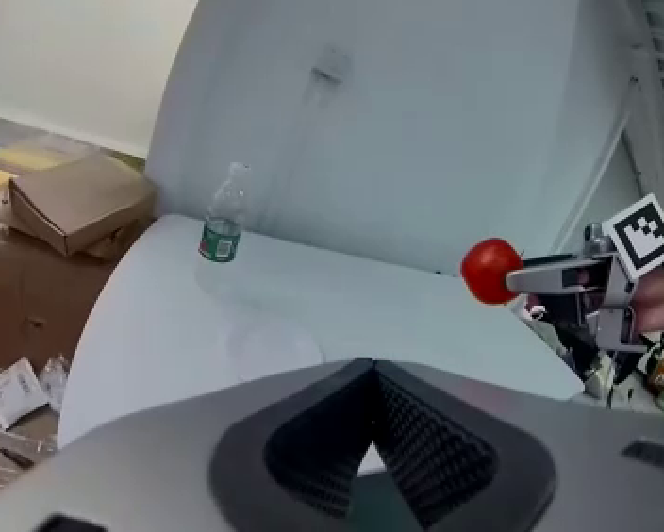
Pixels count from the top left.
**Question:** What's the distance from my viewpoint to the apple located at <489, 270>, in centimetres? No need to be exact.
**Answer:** 29 cm

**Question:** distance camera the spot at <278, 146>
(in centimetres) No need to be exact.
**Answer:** 73 cm

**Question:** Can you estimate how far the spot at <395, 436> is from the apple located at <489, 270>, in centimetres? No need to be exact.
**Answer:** 26 cm

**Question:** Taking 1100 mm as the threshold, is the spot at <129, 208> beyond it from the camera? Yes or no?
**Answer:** no

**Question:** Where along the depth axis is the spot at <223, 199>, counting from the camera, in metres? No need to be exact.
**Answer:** 0.44 m

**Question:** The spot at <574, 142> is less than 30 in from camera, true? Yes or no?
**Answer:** no

